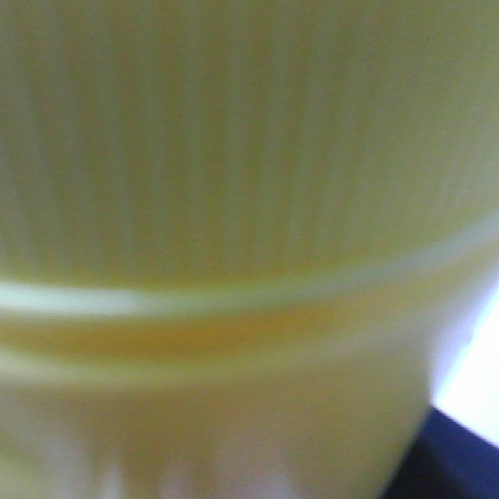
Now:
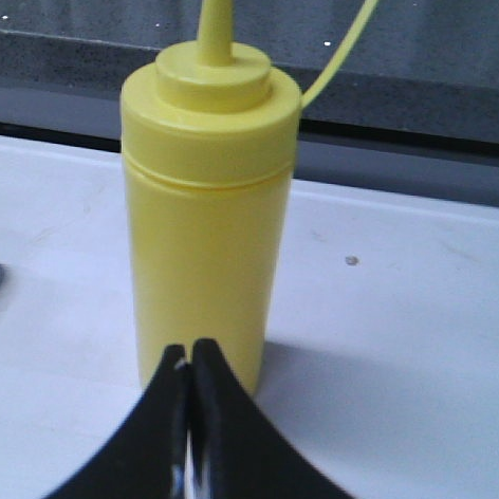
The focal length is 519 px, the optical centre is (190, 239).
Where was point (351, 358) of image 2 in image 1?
out of view
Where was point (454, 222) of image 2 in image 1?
out of view
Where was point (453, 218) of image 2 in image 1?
out of view
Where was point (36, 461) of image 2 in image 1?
out of view
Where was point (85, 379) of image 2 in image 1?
out of view
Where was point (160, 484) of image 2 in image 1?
on the gripper
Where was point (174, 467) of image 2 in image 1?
on the gripper
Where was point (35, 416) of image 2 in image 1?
out of view
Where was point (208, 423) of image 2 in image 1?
on the gripper
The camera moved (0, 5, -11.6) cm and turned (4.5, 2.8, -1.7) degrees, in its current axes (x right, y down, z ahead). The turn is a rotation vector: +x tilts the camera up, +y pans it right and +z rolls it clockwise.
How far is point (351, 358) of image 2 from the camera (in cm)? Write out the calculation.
In image 1: out of view, so can't triangulate
Estimated depth ~ 29.4 cm
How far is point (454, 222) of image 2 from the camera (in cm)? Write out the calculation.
In image 1: out of view, so can't triangulate
Estimated depth ~ 39.1 cm
